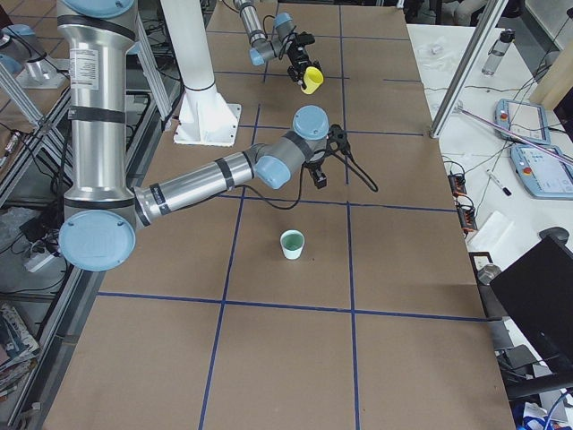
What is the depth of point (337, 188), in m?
1.279
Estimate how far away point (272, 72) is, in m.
1.720
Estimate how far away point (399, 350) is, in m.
0.940
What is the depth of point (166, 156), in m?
1.370
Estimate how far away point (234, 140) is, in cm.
142.4
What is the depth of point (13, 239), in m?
1.966
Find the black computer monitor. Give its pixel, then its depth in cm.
(542, 281), 80.6 cm
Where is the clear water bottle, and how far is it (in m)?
(496, 52), 1.825 m
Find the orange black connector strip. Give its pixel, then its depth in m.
(467, 215), 1.284 m
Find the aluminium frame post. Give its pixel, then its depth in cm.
(490, 13), 101.9 cm
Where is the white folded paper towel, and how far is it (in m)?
(497, 227), 1.281 m
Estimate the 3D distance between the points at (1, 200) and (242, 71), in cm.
121.1
